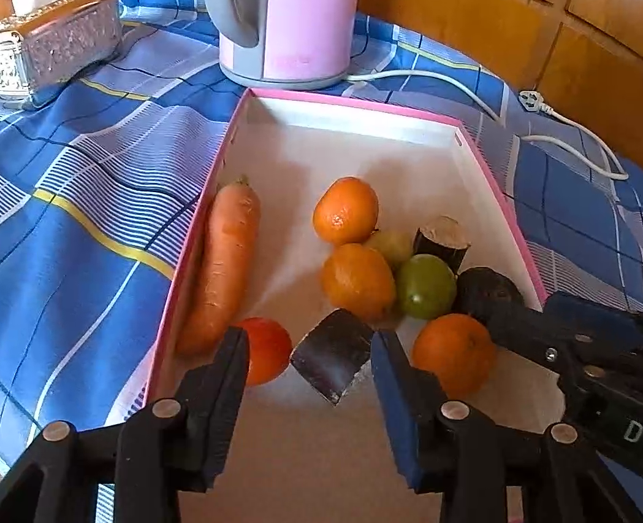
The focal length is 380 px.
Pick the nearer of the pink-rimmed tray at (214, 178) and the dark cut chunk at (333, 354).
From the camera's viewpoint, the closer of the pink-rimmed tray at (214, 178) and the dark cut chunk at (333, 354) is the dark cut chunk.

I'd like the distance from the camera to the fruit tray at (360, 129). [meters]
From where the picture was taken, the fruit tray at (360, 129) is about 0.297 m away.

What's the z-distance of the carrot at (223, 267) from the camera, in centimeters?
The range from the camera to the carrot at (223, 267) is 16.9 cm.

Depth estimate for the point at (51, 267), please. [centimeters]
In camera coordinates, the point at (51, 267) has a depth of 17.0 cm.

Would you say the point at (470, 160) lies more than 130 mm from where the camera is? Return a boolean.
True

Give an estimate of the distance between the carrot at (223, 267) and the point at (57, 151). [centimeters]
From the carrot at (223, 267) to the point at (57, 151) it is 18.9 cm.

